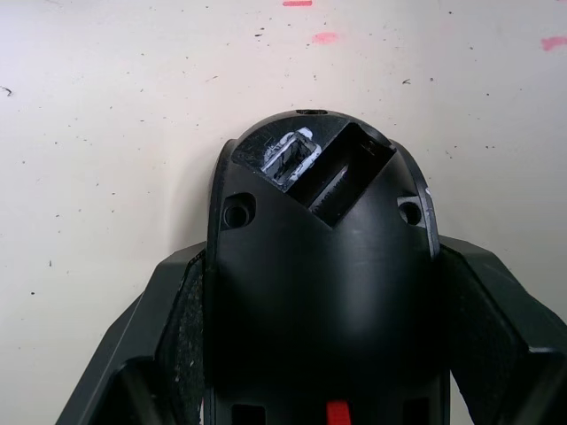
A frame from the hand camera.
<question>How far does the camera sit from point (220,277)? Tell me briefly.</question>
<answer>The distance between the lens and point (220,277) is 7.8 cm.</answer>
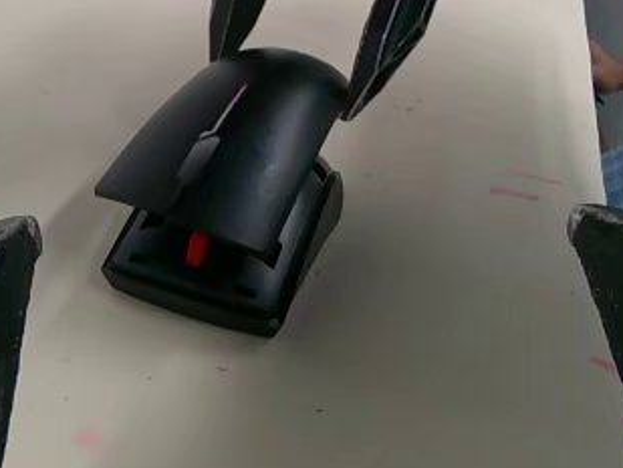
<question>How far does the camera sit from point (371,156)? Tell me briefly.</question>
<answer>The distance between the lens and point (371,156) is 34.9 cm.</answer>
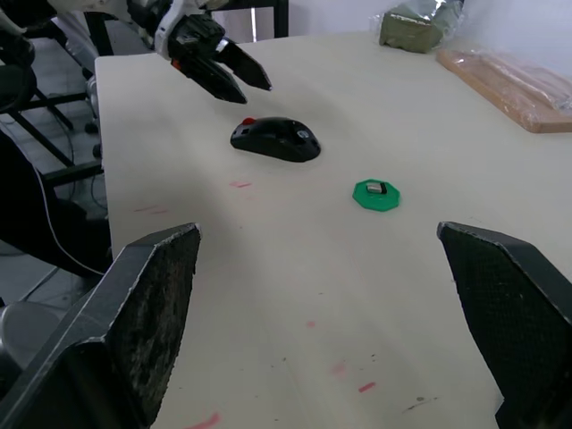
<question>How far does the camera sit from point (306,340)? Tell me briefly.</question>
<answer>The distance between the lens and point (306,340) is 23.9 cm.</answer>
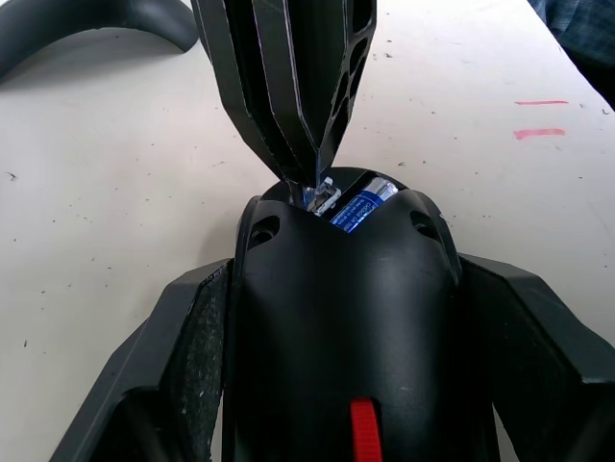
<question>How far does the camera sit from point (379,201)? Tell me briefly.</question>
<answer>The distance between the lens and point (379,201) is 10.2 cm.</answer>
